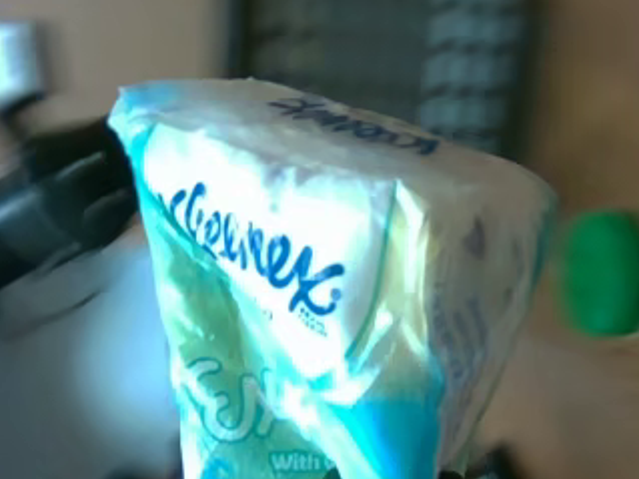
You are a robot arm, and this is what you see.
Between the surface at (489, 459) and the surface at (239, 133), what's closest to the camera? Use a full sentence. For the surface at (489, 459) versus the surface at (239, 133), closer to the camera is the surface at (239, 133).
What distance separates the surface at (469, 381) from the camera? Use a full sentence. The estimated depth of the surface at (469, 381) from the camera is 3 in.
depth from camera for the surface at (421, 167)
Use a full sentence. The range from the camera to the surface at (421, 167) is 3 in.
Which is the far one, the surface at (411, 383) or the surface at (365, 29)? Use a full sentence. Of the surface at (411, 383) and the surface at (365, 29), the one farther from the camera is the surface at (365, 29).
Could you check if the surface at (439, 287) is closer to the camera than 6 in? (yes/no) yes
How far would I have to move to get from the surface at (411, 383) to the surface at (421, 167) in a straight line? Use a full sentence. Measured in 3D, the distance from the surface at (411, 383) to the surface at (421, 167) is 1 in.
